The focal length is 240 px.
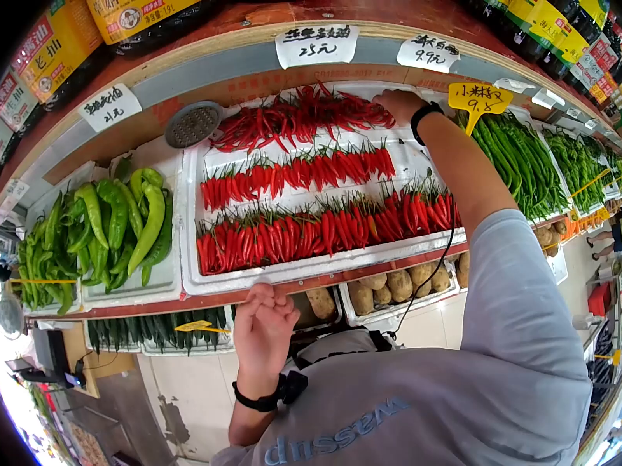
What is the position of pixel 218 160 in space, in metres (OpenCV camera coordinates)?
(-0.214, -0.166, 0.501)

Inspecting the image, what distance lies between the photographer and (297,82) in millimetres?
496

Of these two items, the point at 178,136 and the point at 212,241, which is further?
the point at 178,136

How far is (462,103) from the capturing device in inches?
11.14

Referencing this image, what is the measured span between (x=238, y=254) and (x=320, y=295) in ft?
1.36

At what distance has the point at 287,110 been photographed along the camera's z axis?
48.7cm

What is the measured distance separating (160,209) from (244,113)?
28.2 cm

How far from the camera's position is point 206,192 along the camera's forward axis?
462 millimetres

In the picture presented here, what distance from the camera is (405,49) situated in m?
0.14

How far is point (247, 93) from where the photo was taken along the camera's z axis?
0.49m

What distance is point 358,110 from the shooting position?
525 millimetres

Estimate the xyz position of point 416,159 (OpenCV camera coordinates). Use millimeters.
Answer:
(245, -176, 508)

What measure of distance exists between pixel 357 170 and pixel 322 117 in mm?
160

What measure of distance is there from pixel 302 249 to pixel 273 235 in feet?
0.18

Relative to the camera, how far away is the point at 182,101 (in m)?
0.47

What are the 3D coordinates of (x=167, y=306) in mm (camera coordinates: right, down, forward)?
(-298, 148, 411)

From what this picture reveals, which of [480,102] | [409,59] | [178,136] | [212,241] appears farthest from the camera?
[178,136]

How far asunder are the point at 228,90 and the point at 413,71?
470mm

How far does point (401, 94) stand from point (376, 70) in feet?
0.38

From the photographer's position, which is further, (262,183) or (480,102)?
(262,183)

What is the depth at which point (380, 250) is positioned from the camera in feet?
1.30

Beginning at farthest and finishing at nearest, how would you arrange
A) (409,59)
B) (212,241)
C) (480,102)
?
(212,241), (480,102), (409,59)
